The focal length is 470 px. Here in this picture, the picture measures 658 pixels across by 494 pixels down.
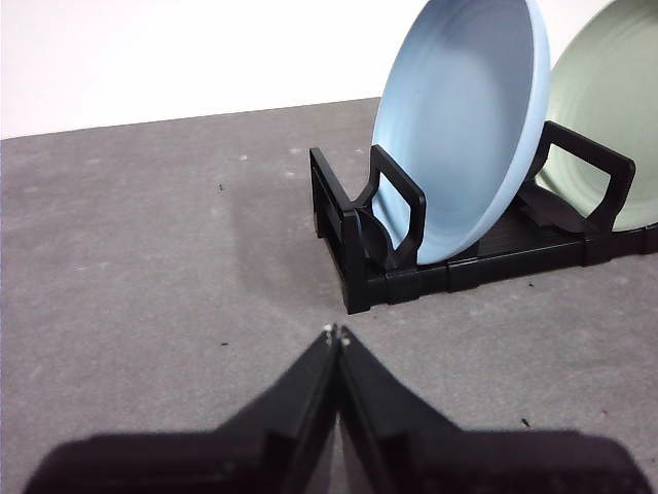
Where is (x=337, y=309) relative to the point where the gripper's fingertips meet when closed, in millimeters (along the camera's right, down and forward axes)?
(1, 16, 194)

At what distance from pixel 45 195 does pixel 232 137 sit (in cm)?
23.4

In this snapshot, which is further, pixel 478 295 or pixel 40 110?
pixel 40 110

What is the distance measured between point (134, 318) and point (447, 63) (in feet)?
0.97

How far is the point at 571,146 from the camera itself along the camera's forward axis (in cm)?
38.4

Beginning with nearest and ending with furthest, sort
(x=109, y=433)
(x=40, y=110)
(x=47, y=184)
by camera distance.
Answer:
(x=109, y=433)
(x=47, y=184)
(x=40, y=110)

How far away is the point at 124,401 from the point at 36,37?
60.1 centimetres

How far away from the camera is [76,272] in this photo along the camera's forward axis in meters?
0.38

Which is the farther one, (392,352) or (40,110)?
(40,110)

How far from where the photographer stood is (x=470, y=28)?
33.0cm

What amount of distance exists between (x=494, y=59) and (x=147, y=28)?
54.3 centimetres

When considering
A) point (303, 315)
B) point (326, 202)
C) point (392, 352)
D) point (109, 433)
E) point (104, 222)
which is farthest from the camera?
point (104, 222)

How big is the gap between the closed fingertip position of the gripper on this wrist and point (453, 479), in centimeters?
8.2

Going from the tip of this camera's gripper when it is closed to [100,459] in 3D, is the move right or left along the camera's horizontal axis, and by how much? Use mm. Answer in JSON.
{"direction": "left", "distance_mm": 27}

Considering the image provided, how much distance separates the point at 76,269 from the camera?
382 millimetres

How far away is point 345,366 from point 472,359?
198 millimetres

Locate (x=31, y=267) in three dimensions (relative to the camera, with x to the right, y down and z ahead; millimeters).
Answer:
(-252, 16, 387)

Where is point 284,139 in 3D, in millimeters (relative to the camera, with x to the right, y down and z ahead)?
(-70, -144, 621)

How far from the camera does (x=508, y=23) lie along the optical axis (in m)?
0.29

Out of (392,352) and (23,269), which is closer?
(392,352)

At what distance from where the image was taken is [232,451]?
54mm

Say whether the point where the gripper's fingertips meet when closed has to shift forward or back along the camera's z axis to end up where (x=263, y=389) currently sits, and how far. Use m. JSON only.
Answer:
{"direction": "forward", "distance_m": 0.136}

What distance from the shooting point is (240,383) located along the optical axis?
0.27m

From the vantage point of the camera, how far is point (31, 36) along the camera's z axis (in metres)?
0.64

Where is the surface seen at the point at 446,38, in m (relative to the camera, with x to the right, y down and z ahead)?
(0.083, -0.158, 0.354)

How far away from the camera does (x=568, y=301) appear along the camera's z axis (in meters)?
0.32

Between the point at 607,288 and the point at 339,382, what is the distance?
0.29 metres
